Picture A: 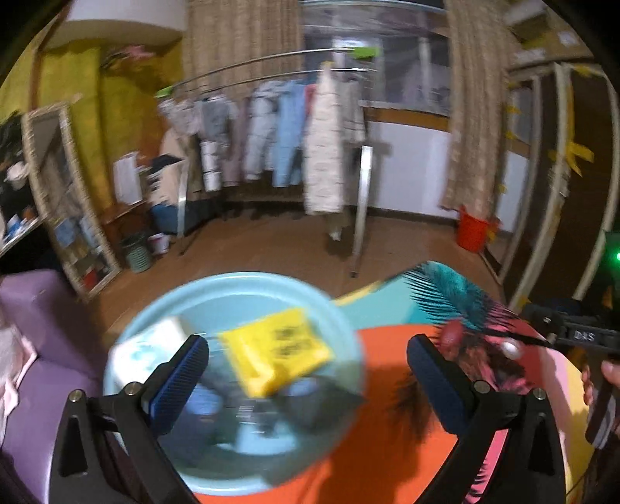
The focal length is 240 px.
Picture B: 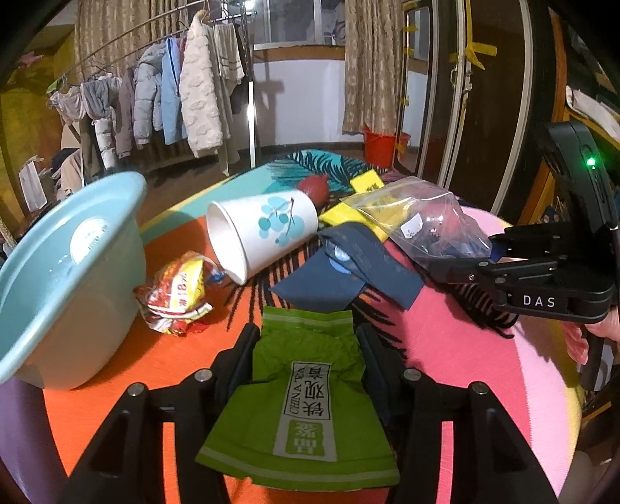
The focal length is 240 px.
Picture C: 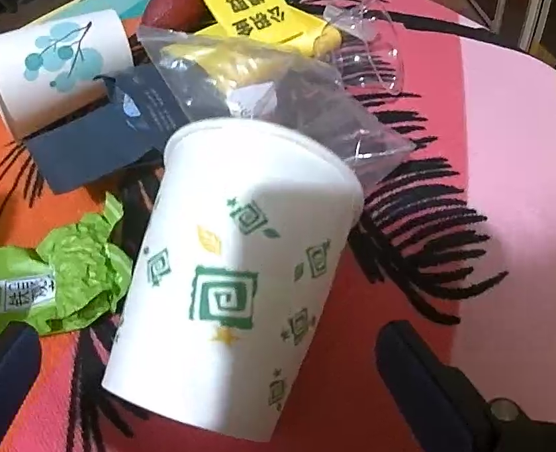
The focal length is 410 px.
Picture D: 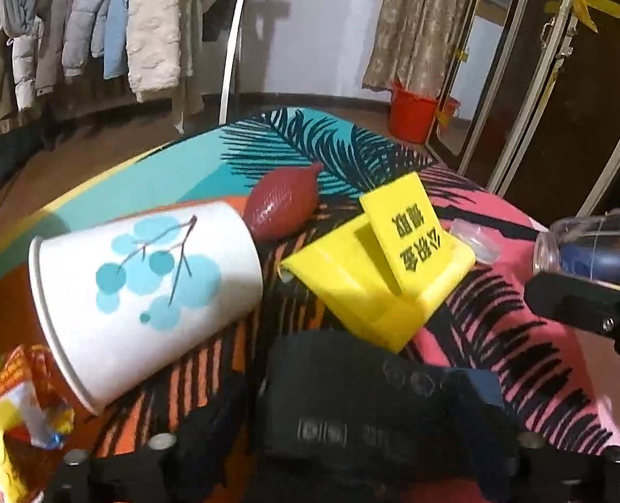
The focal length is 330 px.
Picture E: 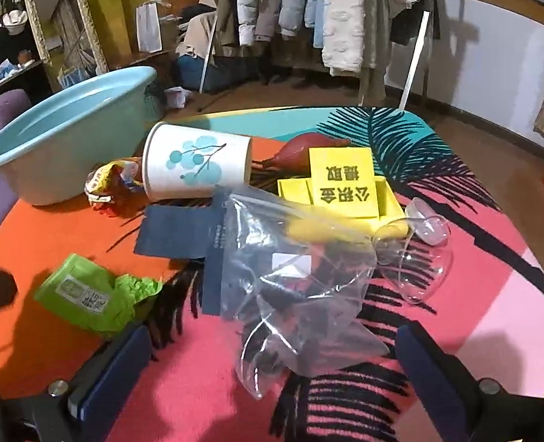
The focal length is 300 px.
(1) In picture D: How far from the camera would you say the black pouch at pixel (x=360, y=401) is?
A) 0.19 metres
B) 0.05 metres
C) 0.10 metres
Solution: C)
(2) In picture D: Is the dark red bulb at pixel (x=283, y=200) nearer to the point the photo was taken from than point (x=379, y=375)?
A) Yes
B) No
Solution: B)
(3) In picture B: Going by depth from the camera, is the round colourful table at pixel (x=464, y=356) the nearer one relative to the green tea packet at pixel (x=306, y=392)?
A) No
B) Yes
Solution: A)
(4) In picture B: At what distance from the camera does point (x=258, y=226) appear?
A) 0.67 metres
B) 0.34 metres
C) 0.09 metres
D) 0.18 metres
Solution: D)
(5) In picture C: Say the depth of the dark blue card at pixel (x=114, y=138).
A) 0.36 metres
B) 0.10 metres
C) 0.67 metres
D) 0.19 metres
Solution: D)
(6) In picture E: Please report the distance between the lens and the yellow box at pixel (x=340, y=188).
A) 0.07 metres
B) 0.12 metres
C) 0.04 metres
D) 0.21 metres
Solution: D)
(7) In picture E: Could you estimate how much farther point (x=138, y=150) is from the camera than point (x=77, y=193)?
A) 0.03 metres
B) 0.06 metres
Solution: B)
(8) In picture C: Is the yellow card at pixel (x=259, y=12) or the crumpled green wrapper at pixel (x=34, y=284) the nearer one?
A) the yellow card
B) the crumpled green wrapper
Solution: B)
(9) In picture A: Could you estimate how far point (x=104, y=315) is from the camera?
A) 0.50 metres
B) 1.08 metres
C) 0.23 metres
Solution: B)
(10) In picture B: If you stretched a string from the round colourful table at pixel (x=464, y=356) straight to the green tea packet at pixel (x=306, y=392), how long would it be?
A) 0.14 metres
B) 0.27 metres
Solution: A)
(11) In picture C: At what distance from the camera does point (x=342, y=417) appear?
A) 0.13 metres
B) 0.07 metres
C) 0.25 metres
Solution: A)
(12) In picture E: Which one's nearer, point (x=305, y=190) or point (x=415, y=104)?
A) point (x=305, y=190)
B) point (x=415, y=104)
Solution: A)
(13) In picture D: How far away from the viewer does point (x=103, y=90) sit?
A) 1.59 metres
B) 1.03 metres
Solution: A)
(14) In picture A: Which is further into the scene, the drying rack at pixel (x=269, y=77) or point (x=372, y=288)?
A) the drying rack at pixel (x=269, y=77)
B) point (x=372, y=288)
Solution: A)
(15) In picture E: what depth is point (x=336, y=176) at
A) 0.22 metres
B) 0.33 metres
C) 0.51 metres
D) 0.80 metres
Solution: A)
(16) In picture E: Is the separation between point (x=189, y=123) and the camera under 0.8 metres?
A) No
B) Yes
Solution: B)
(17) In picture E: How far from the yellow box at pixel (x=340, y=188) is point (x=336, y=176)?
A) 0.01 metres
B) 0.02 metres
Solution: A)
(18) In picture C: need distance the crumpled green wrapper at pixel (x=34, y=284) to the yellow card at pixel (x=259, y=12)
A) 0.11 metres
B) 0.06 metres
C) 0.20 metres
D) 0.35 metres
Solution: C)
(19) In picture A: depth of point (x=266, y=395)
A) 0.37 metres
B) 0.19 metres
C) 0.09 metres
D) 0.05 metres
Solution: B)
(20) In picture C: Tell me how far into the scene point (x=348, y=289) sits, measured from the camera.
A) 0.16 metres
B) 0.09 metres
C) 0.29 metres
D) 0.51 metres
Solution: A)
